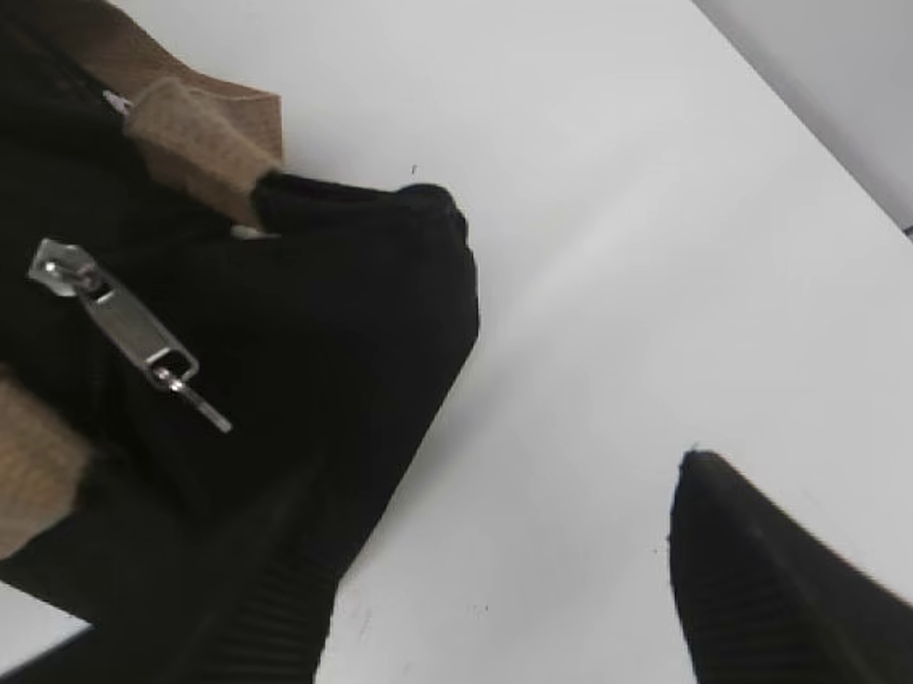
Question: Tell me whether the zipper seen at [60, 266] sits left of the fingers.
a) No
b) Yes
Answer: b

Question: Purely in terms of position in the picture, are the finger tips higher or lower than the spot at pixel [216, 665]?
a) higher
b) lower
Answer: a

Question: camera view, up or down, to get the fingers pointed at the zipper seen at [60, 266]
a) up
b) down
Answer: a

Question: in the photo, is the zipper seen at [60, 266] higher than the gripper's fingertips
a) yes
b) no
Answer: a

